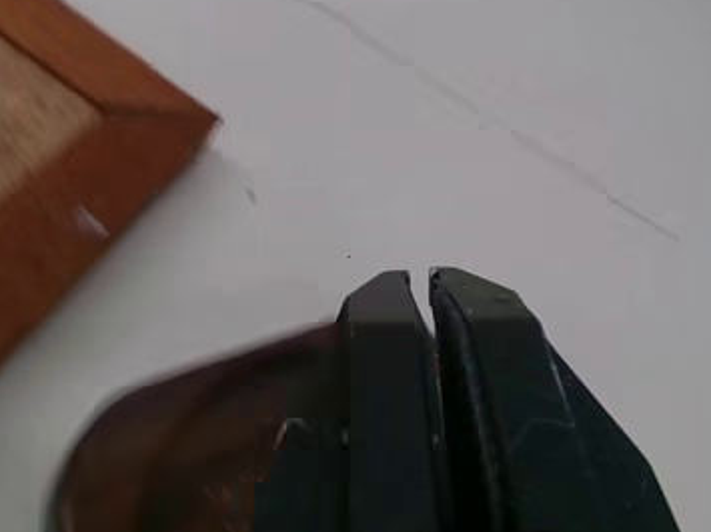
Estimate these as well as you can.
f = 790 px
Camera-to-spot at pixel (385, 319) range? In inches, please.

Along the camera's viewing axis, the spot at pixel (385, 319) is 3.1 in out.

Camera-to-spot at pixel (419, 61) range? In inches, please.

Along the camera's viewing axis, the spot at pixel (419, 61) is 9.5 in out.

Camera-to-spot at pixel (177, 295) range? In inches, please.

Along the camera's viewing axis, the spot at pixel (177, 295) is 5.9 in out.

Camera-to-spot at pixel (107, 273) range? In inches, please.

Along the camera's viewing axis, the spot at pixel (107, 273) is 5.7 in out.

